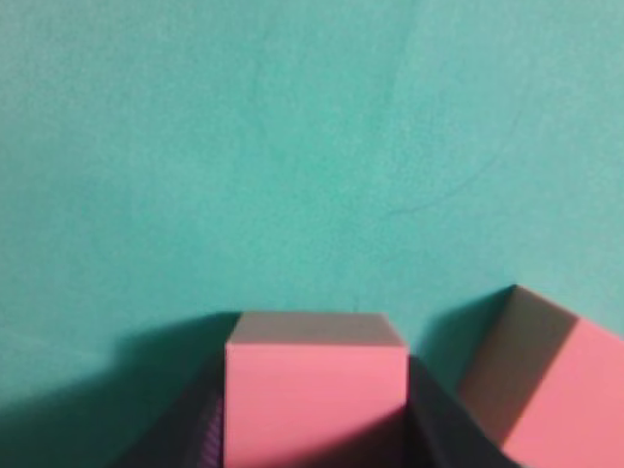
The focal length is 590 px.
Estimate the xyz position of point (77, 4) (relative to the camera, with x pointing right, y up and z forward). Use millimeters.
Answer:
(-51, 50, 128)

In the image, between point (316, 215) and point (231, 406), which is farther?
point (316, 215)

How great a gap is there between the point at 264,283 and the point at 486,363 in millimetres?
54

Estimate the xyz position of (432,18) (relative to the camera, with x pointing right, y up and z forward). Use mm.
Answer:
(27, 48, 131)

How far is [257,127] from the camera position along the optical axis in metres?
0.133

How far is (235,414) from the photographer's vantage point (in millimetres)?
97

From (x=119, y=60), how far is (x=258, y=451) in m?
0.087

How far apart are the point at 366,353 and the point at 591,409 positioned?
0.050 m

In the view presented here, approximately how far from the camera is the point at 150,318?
0.450 ft

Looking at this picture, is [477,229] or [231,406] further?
[477,229]

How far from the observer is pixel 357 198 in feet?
0.445

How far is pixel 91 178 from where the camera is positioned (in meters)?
0.132

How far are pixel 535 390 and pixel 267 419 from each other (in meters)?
0.054

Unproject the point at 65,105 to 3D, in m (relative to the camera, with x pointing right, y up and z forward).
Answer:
(-0.054, 0.028, 0.130)

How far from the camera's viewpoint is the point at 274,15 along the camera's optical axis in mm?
130

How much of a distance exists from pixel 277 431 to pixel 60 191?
74 mm

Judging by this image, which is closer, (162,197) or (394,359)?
(394,359)

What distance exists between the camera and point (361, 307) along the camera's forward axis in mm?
139

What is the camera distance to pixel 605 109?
0.136m

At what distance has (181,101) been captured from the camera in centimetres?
13.1
